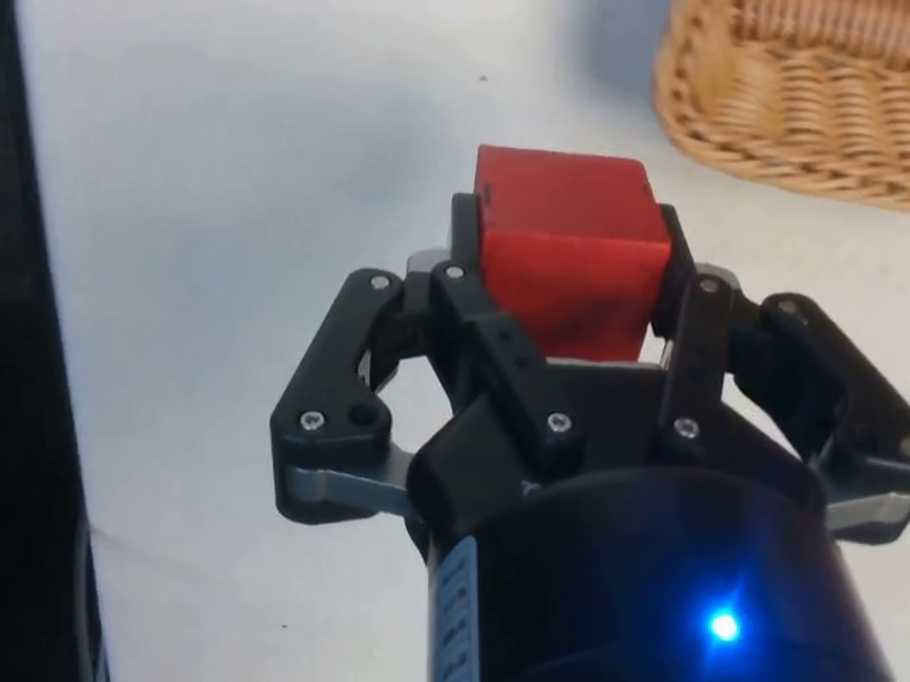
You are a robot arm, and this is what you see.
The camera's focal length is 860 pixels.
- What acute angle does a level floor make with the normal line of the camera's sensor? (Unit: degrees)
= 51
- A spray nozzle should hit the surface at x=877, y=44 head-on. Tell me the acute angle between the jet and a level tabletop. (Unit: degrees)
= 86
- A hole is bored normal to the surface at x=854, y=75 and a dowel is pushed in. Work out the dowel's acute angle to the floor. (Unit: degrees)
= 42
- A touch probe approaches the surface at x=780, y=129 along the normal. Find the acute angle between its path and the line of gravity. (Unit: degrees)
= 76
